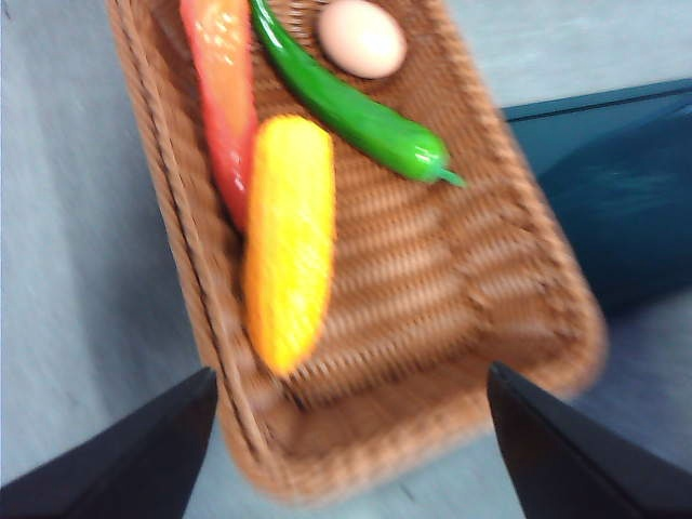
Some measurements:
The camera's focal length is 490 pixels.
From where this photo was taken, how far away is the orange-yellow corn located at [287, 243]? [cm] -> Depth: 25.4 centimeters.
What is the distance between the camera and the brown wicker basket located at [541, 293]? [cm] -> Somewhere near 27.9 centimeters.
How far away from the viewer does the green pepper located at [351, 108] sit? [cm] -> 31.2 centimeters or so.
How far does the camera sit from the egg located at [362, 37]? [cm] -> Its depth is about 32.3 centimeters.
